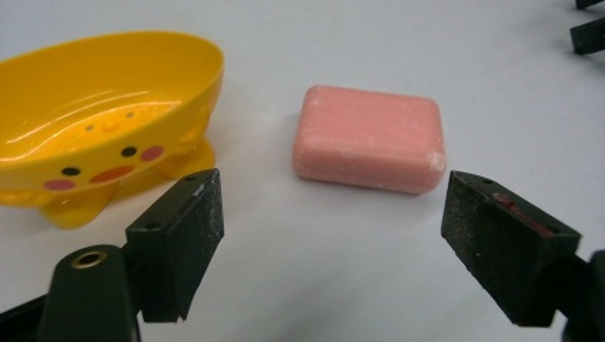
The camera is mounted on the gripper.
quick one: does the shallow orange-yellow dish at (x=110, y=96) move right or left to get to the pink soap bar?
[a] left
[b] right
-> [b]
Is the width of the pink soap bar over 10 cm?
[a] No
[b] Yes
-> [a]
